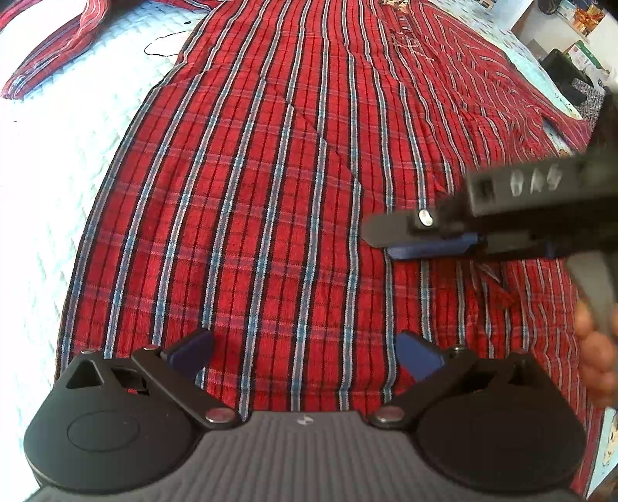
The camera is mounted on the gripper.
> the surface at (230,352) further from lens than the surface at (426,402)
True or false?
True
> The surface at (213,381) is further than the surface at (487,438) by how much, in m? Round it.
0.09
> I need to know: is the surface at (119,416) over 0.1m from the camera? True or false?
False
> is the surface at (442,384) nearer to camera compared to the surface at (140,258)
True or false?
True
